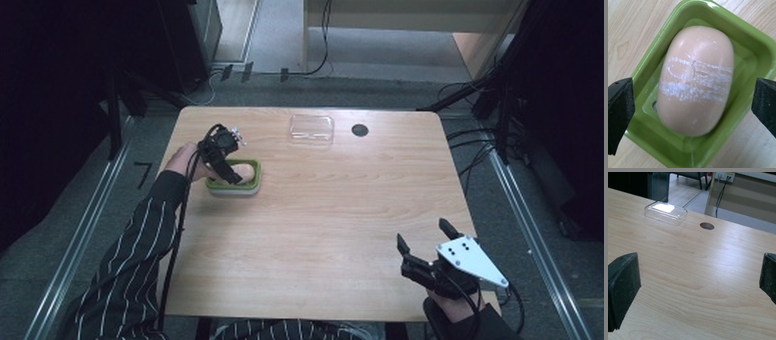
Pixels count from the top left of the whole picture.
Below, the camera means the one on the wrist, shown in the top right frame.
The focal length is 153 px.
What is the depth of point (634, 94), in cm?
13.1
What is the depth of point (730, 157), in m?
0.152
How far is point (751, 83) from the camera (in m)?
0.120
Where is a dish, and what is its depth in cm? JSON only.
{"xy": [753, 52], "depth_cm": 12.5}
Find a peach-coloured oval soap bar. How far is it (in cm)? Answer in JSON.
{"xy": [696, 78], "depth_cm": 10.0}
